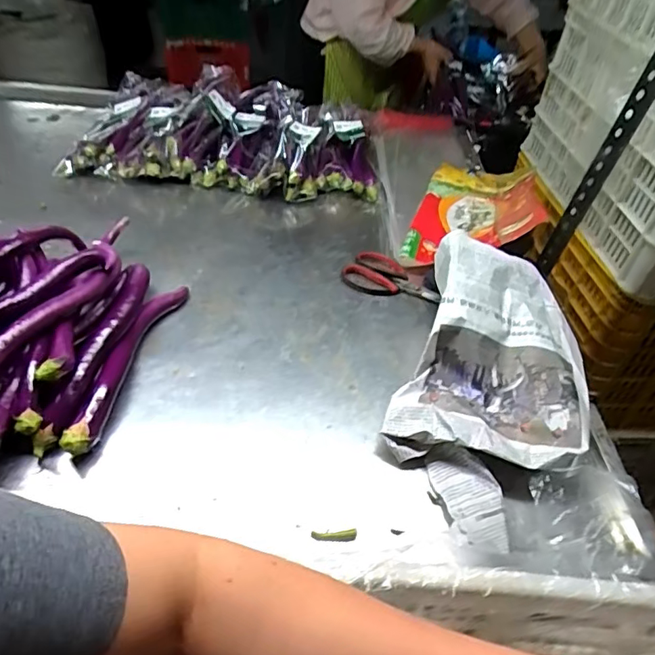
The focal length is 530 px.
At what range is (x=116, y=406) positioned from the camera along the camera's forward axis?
61.2 cm

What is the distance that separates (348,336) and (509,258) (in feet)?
0.797

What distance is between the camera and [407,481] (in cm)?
57.4

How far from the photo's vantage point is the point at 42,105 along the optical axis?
1.290 meters

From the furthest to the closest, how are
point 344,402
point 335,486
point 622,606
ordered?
point 344,402
point 335,486
point 622,606

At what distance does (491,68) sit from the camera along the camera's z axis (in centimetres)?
155.9

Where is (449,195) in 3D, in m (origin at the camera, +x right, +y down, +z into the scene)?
(0.239, -0.259, 1.030)

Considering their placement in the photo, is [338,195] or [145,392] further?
[338,195]

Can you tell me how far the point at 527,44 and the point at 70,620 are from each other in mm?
1768

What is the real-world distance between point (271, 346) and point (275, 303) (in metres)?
0.085

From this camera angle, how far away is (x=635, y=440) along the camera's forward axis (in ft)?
3.713

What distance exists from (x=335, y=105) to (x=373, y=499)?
96.4 cm

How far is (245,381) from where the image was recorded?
2.177 ft

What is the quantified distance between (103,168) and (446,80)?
1001mm

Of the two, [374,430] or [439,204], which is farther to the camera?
[439,204]

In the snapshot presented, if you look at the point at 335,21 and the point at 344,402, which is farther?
the point at 335,21

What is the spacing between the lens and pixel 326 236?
3.062 ft

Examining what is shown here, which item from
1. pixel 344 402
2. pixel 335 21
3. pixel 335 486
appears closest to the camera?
pixel 335 486

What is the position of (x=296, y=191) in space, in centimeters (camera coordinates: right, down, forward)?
(-5.7, -25.2, 97.6)

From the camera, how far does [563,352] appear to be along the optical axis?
64.7 centimetres

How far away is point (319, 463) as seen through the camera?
60.6cm

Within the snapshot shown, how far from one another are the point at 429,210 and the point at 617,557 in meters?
0.622

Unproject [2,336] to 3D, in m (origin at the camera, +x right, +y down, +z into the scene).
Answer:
(-0.345, 0.010, 0.557)
